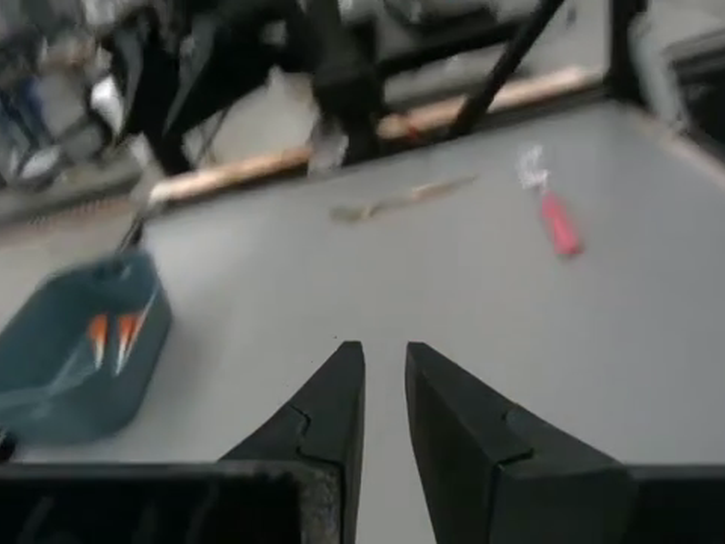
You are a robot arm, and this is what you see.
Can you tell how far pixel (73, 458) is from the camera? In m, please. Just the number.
0.416
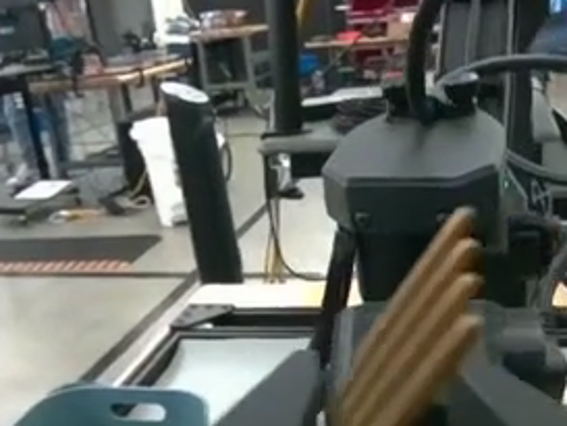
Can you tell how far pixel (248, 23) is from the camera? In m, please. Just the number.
5.683
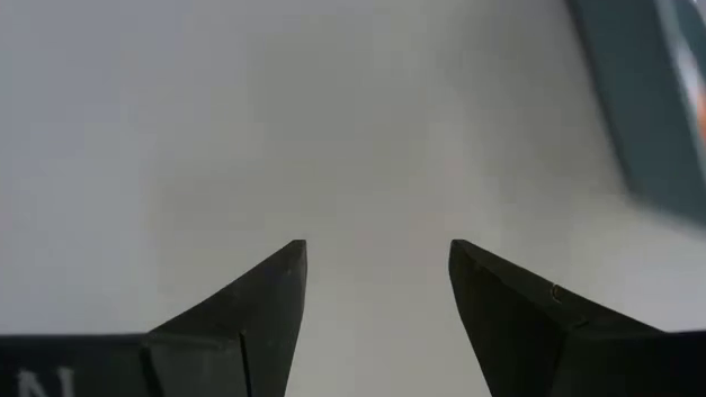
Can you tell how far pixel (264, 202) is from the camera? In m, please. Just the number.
0.163
